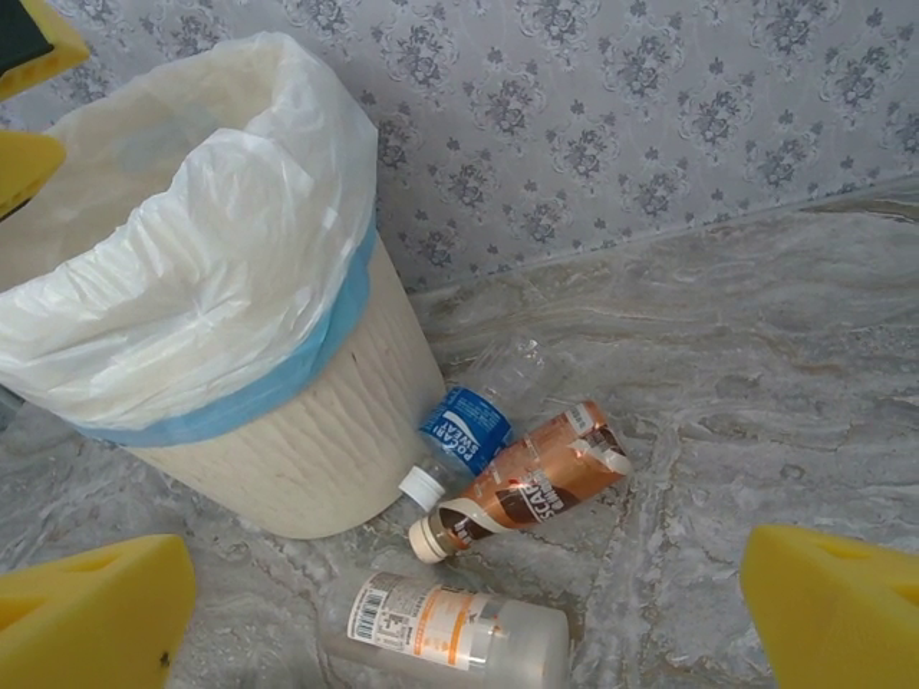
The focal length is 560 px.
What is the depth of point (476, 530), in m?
0.392
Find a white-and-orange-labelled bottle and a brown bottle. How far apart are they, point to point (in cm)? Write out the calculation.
White-and-orange-labelled bottle: pixel (453, 632), depth: about 32.3 cm
Brown bottle: pixel (534, 480), depth: about 37.6 cm
Gap across the image: about 9.3 cm
Depth gap = 37.6 - 32.3 = 5.3 cm
Distance = sqrt(gap across the image^2 + depth gap^2) = sqrt(9.3^2 + 5.3^2) = 10.7 cm
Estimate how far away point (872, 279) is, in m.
0.450
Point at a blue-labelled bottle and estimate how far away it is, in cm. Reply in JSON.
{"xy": [468, 428], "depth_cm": 41.2}
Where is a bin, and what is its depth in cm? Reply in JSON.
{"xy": [273, 431], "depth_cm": 33.9}
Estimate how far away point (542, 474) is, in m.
0.376
